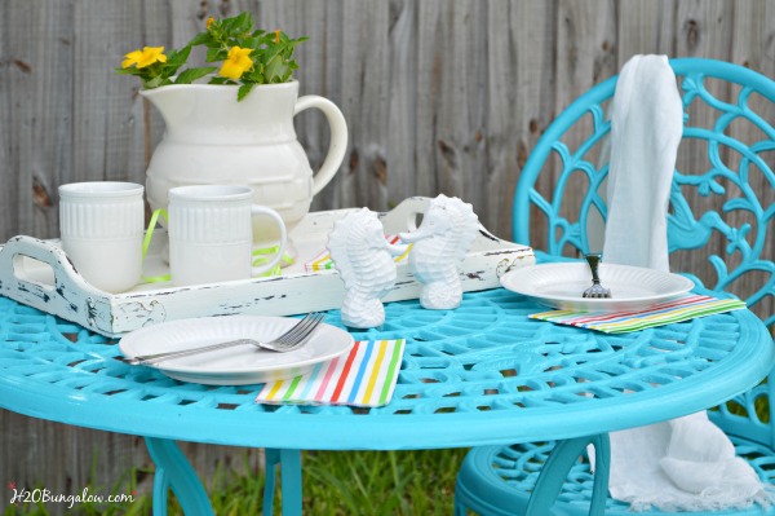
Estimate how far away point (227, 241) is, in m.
2.116
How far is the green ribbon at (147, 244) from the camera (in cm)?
222.9
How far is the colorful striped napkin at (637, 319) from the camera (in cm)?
210.6
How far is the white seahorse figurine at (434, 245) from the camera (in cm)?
213.9
